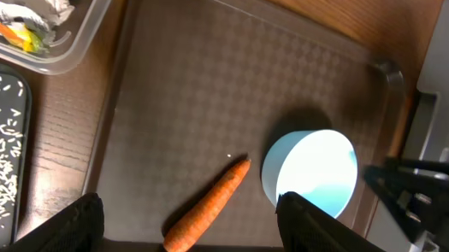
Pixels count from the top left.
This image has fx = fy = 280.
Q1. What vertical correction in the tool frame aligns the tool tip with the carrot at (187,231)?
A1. Go 168 mm down.

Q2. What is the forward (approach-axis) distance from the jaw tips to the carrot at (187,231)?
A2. It's 132 mm.

